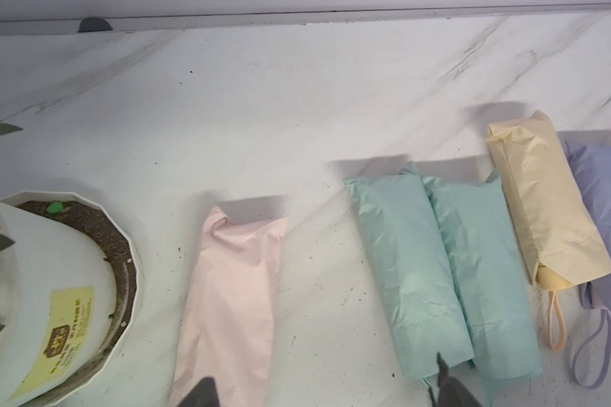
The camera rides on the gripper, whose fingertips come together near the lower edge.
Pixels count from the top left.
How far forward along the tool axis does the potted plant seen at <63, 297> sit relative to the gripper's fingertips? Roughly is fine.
about 11 centimeters
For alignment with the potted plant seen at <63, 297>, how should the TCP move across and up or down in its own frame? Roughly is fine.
18 centimeters left, 6 centimeters down
